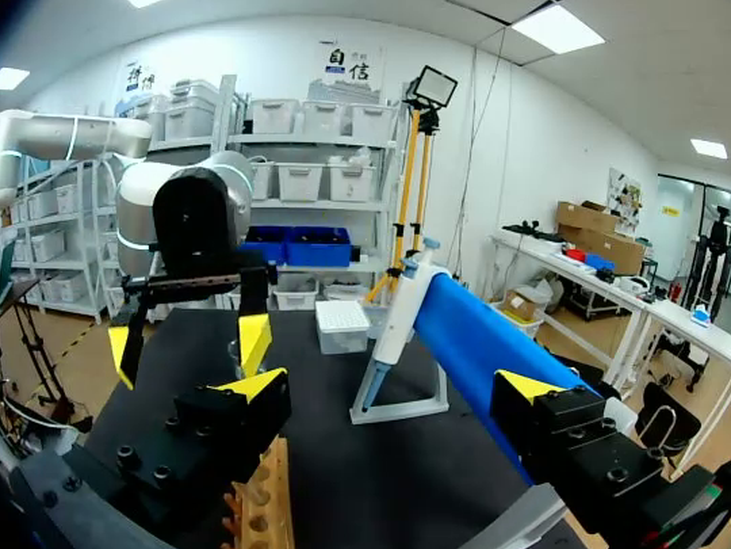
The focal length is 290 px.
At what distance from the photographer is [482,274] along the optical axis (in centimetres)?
278.5

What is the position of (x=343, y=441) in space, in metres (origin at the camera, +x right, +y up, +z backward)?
(-0.038, -0.246, -0.373)

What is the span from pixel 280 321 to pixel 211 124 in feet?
5.897

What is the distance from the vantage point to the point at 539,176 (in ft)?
8.355

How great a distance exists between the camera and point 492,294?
9.176 ft

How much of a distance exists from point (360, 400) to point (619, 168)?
15.376ft

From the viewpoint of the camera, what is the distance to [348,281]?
7.863 ft

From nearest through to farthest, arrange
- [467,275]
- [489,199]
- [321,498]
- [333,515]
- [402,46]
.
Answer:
1. [333,515]
2. [321,498]
3. [402,46]
4. [489,199]
5. [467,275]

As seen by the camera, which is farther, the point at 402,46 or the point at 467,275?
the point at 467,275

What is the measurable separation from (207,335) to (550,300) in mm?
2821

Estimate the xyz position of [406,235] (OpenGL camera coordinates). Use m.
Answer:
(0.335, 0.322, -2.308)

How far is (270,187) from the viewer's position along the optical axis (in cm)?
167.7

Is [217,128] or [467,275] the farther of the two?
[467,275]

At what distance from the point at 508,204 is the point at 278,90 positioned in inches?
95.00

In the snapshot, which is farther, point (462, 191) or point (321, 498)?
point (462, 191)

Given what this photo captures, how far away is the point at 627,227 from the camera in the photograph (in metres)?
3.000

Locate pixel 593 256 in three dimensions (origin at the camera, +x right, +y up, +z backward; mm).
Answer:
(1571, 123, -1515)

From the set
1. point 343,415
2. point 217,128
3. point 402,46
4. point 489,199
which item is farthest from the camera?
point 489,199

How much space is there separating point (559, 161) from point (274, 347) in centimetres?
340.6

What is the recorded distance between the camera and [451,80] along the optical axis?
138.5 centimetres

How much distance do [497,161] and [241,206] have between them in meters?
2.746

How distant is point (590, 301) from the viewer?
2.276 metres

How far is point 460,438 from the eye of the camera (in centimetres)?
37.5
